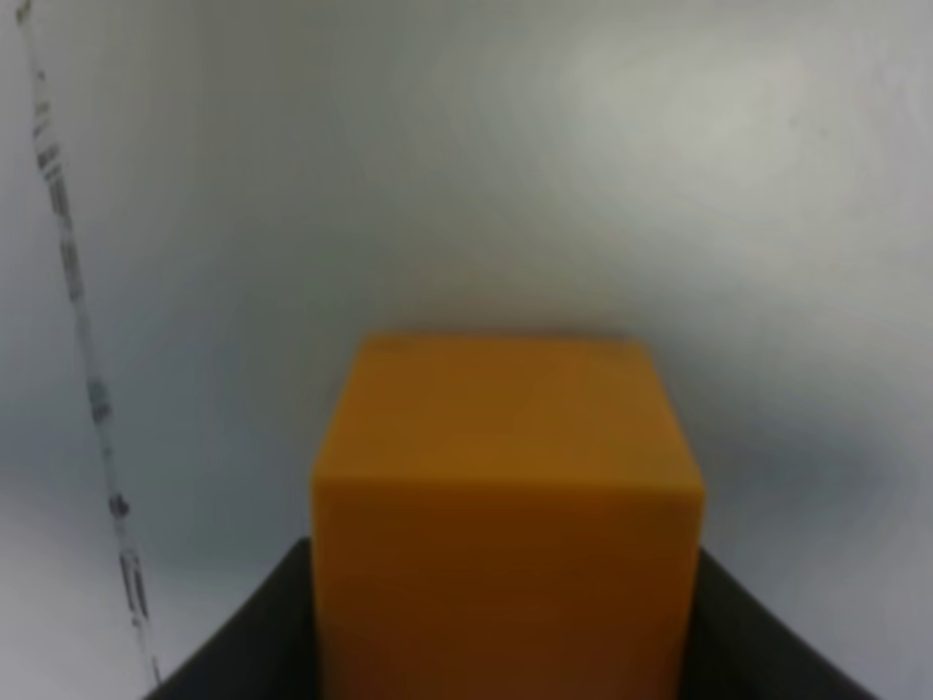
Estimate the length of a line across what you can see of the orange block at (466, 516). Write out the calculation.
Real size ≈ 4.0 cm
Edge pixels: (314, 516), (701, 516)
Size in the image = 701 - 314 = 387 px
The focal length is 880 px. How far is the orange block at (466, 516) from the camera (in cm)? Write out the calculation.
Distance = focal length · real size / size in the image = 880 · 4.0 / 387 = 9.1 cm
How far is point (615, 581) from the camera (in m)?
0.093
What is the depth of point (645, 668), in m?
0.097
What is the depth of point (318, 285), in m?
0.125
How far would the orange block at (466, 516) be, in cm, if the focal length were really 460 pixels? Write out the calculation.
Distance = focal length · real size / size in the image = 460 · 4.0 / 387 = 4.8 cm
